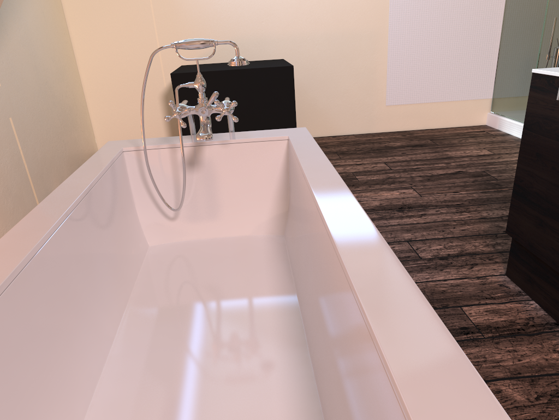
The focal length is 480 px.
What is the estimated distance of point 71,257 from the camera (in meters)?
1.18

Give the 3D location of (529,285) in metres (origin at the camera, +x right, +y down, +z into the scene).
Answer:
(0.99, 0.22, 1.92)

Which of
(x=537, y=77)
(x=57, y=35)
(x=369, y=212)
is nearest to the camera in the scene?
(x=537, y=77)

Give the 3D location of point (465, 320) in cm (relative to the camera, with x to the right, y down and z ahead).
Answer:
(69, 34, 181)

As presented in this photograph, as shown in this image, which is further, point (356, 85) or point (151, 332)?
point (356, 85)

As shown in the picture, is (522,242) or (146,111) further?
(146,111)

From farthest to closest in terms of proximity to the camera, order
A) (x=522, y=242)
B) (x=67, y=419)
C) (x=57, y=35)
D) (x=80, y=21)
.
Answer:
(x=80, y=21) > (x=57, y=35) > (x=522, y=242) > (x=67, y=419)

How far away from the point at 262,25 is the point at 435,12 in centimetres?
159

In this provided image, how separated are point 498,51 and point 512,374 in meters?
4.01

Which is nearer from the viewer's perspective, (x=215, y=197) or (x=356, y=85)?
(x=215, y=197)

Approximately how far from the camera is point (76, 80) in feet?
14.1

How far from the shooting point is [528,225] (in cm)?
183

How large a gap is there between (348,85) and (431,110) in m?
0.89

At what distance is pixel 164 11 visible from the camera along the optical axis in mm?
4260

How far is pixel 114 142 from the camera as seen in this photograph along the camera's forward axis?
191 centimetres

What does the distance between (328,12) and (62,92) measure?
2404 millimetres

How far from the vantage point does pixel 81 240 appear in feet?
4.15

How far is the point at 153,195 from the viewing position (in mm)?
1867

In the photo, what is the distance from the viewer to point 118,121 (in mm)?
4602

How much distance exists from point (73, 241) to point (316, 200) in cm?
61

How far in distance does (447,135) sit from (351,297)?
4180 millimetres

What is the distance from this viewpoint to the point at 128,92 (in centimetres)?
450

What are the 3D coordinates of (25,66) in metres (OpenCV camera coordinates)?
(-1.74, -1.11, 3.31)
